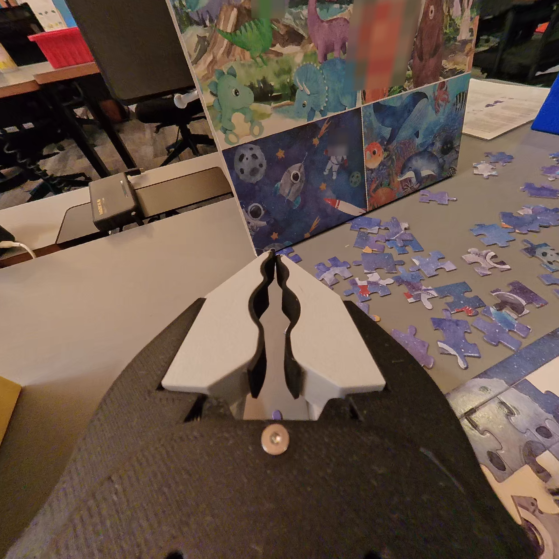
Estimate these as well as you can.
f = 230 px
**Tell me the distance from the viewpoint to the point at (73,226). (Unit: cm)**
approximately 34.3 cm

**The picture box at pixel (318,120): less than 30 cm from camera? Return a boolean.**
true

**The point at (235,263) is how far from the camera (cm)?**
approximately 26.2 cm

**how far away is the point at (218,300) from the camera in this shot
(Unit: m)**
approximately 0.095 m

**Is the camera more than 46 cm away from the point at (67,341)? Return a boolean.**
false

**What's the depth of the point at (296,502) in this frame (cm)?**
approximately 4.2 cm

